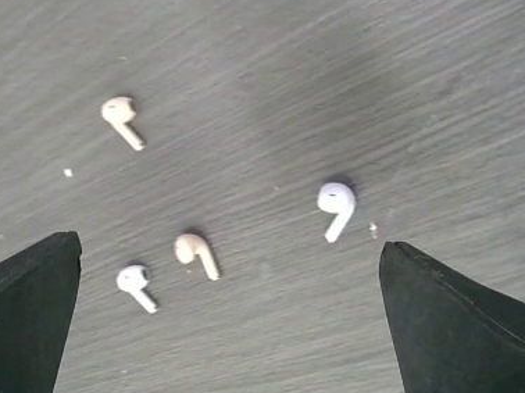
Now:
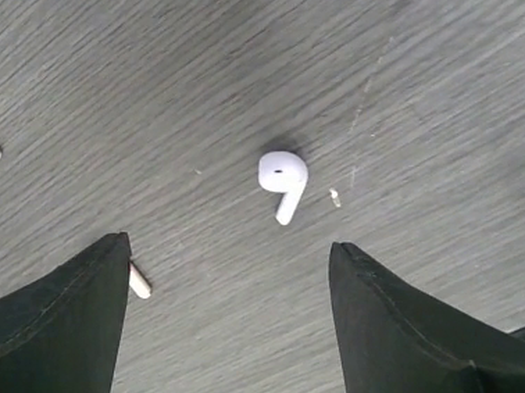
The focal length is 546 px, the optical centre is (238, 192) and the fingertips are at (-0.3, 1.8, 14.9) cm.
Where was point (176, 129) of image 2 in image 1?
[268, 153]
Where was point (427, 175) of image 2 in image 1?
[447, 227]
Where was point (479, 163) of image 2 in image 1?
[490, 225]
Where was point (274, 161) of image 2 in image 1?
[331, 188]
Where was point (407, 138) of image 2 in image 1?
[436, 193]
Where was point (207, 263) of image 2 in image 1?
[266, 263]
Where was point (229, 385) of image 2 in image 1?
[260, 377]
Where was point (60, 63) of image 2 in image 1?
[201, 91]
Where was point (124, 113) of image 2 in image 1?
[235, 133]
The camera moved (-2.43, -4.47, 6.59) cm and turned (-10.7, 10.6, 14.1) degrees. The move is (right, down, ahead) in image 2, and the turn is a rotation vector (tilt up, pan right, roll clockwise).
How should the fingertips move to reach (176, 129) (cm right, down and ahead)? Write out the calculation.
In image 1: (268, 153)
Lens distortion: small
Without the rotation = (268, 153) rotated by (10.7, -10.6, -14.1) degrees = (143, 54)
Parallax in y = 54 − 129 = -75 px
Pixels from centre = 54 − 192 = -138 px
Depth = (focal length × move down − pixels from centre × move ahead) ÷ parallax = (546 × (-4.47) − (-138) × 6.59) ÷ (-75) = (-2440.62 − (-909.42)) ÷ (-75) = -1531.2 ÷ (-75) = 20.4 cm
Right of the camera = (x − centre x) × depth ÷ focal length = (176 − 238) × 20.4 ÷ 546 = -2.3 cm
Down from the camera = (y − centre y) × depth ÷ focal length = (129 − 192) × 20.4 ÷ 546 = -2.4 cm
From the fingertips = (right, down, depth) − fingertips = (-2.3, -2.4, 20.4) − (-0.3, 1.8, 14.9) = (-2.0, -4.2, 5.5) cm
If I closed now, would that point be between the fingertips? no
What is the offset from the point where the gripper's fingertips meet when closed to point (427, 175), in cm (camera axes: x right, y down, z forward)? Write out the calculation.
In image 1: (447, 227)
Lens distortion: small
Without the rotation = (447, 227) rotated by (10.7, -10.6, -14.1) degrees = (330, 88)
Parallax in x = 330 − 427 = -97 px
Pixels from centre = 330 − 238 = 92 px
Depth = (focal length × move right − pixels from centre × move ahead) ÷ parallax = (546 × (-2.43) − 92 × 6.59) ÷ (-97) = (-1326.78 − 606.28) ÷ (-97) = -1933.06 ÷ (-97) = 19.9 cm
Right of the camera = (x − centre x) × depth ÷ focal length = (427 − 238) × 19.9 ÷ 546 = 6.9 cm
Down from the camera = (y − centre y) × depth ÷ focal length = (175 − 192) × 19.9 ÷ 546 = -0.6 cm
From the fingertips = (right, down, depth) − fingertips = (6.9, -0.6, 19.9) − (-0.3, 1.8, 14.9) = (7.2, -2.4, 5.0) cm
If I closed now, would that point be between the fingertips? no
